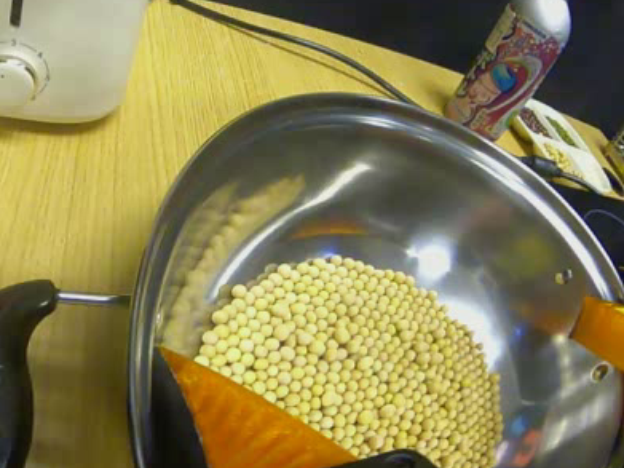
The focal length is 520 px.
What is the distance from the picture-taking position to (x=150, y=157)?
23.6 cm

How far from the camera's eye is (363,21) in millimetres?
588

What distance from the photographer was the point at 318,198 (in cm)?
22.7

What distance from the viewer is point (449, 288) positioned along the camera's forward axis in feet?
0.881

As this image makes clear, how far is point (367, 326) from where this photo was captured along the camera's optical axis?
230 mm

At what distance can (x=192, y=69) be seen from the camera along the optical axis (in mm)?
304

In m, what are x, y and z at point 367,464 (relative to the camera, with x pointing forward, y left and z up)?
(0.096, -0.017, -0.052)

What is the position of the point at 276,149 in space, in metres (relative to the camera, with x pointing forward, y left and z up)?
(0.193, 0.013, 0.036)

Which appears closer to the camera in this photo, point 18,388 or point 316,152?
point 18,388

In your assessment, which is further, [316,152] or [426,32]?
[426,32]

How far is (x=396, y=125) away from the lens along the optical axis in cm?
22.8

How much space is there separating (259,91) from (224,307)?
185 millimetres

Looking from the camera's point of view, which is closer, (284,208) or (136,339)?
(136,339)

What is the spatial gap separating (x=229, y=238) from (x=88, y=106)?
97 millimetres

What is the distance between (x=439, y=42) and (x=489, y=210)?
1.643 ft

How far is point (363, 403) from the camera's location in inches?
8.10

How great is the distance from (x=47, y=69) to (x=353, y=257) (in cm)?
17.1
